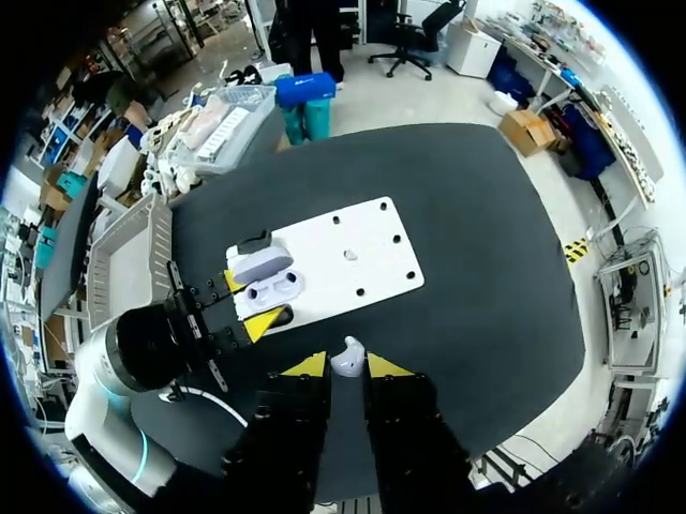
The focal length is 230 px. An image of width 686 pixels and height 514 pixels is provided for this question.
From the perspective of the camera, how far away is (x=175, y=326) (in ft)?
0.529

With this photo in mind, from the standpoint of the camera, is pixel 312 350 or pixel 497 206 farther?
pixel 497 206

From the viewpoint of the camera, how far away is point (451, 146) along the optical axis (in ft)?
1.319

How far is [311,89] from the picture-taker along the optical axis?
3.085ft

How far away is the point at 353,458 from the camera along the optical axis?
10.97 inches

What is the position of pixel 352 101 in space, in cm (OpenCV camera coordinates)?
(3.5, -134.3, 144.5)

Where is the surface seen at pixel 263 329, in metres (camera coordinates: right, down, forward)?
(-0.068, 0.048, 0.168)

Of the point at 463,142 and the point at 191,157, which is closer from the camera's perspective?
the point at 463,142

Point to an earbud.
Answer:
(345, 357)

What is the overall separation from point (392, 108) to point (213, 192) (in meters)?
1.607

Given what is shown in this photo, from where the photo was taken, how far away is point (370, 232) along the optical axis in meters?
0.352

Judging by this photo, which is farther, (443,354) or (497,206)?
(497,206)

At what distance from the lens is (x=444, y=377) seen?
307 millimetres

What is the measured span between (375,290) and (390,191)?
0.179 meters

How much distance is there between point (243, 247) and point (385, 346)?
10.44 inches

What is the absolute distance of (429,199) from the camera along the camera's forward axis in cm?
37.2

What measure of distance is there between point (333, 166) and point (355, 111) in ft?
4.663

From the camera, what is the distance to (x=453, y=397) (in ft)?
0.979
